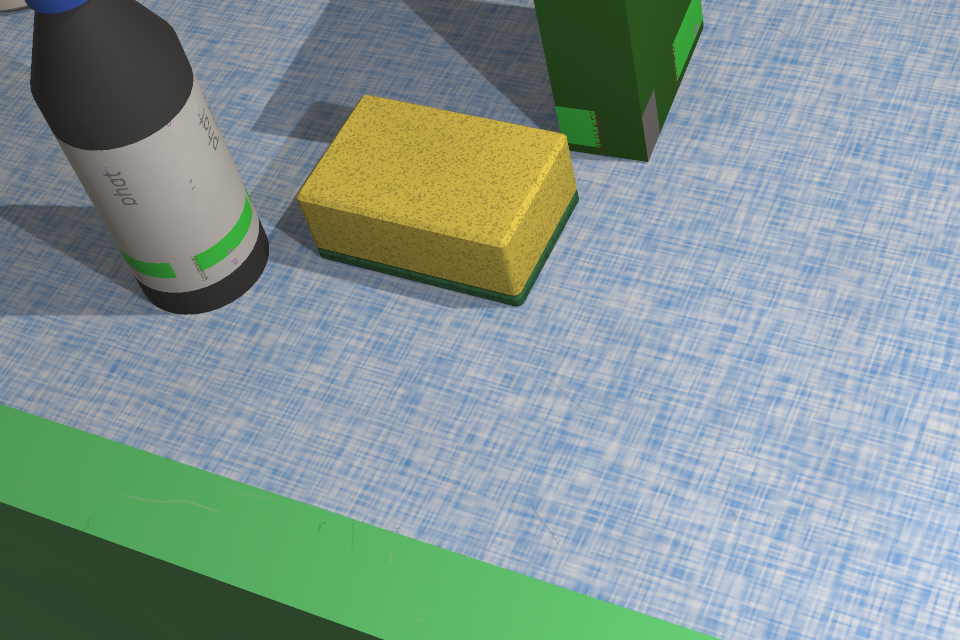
how far point (934, 445) from the sponge @ (441, 198)
[millimetres]
=> Roughly 208 millimeters
Estimate the real-world distance between point (617, 25) and point (237, 292). [millimetres]
=> Roughly 193 millimeters
Can you tell how far the sponge @ (441, 198) is from the camera? [millimetres]
=> Roughly 607 millimeters
How far into the scene is point (546, 395), counting from the camera? [millimetres]
=> Roughly 587 millimeters
Work out how far point (237, 292) is from the camera's viewpoint. [millimetres]
=> Roughly 646 millimeters
Depth comparison between point (667, 168) and point (934, 445): which is farther?
=> Point (667, 168)
How much distance separates the camera from point (617, 25)? [millimetres]
=> Roughly 594 millimeters
